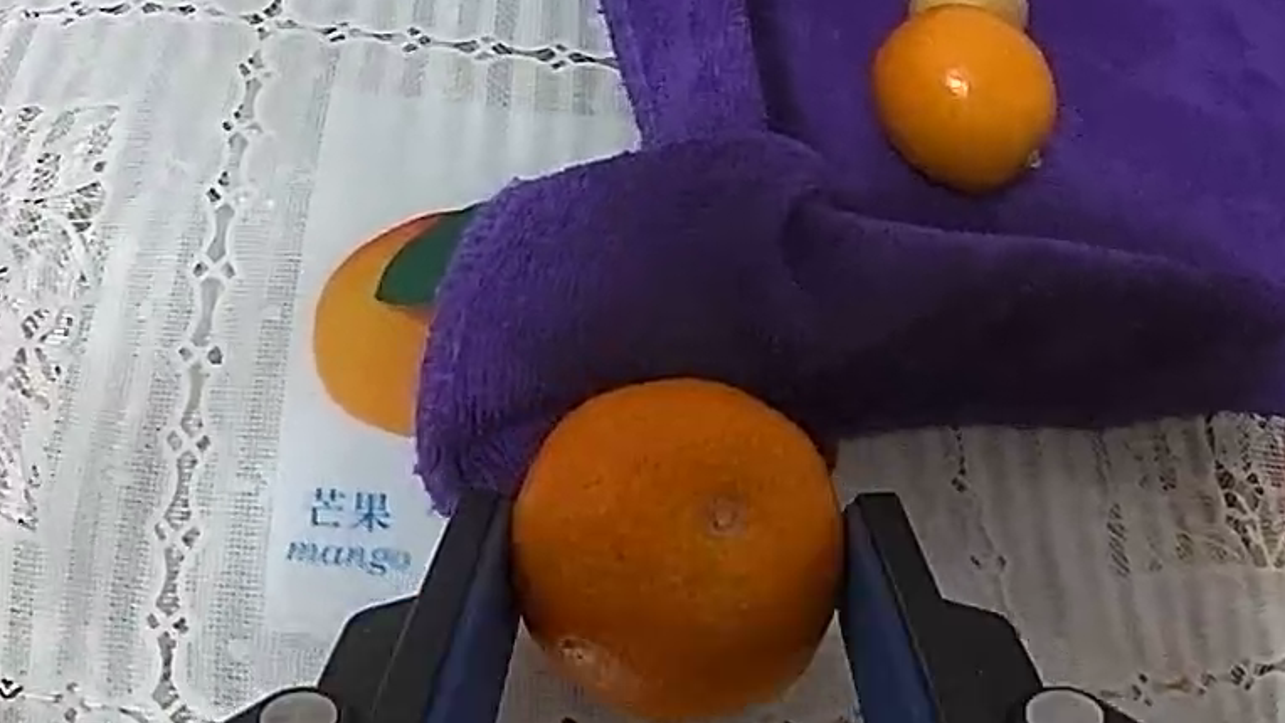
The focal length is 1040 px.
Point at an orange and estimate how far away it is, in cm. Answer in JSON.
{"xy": [678, 522], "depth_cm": 10.5}
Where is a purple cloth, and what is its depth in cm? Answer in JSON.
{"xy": [1240, 211], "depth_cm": 21.2}
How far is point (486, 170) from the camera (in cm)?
17.2
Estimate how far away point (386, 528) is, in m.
0.136
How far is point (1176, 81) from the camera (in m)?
0.230
